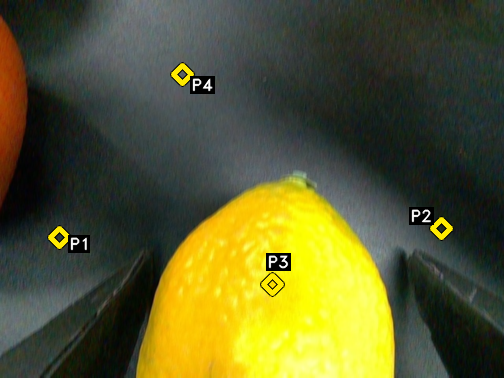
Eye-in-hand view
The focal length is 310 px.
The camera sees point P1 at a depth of 4.2 inches.
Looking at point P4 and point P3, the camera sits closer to point P3.
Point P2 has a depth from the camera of 4.3 inches.
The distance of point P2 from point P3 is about 3.1 inches.
